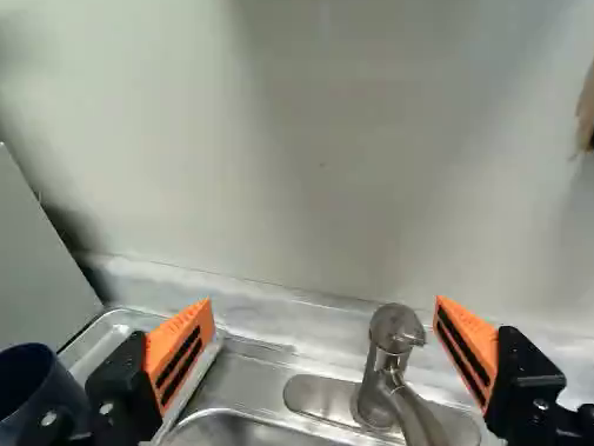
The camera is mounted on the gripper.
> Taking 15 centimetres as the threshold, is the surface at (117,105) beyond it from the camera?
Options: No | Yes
Yes
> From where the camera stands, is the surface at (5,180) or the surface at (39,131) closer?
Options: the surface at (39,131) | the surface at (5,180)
the surface at (5,180)
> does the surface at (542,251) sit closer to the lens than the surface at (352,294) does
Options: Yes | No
Yes
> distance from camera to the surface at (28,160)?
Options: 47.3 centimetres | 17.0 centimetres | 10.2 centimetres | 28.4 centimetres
47.3 centimetres
